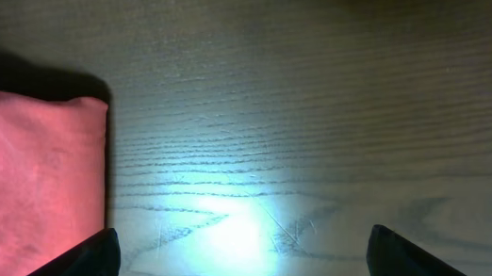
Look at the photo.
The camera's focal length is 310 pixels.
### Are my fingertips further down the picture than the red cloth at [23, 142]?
Yes.

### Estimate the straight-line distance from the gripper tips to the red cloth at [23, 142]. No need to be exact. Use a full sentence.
The red cloth lies roughly 8 inches from the fingertips.

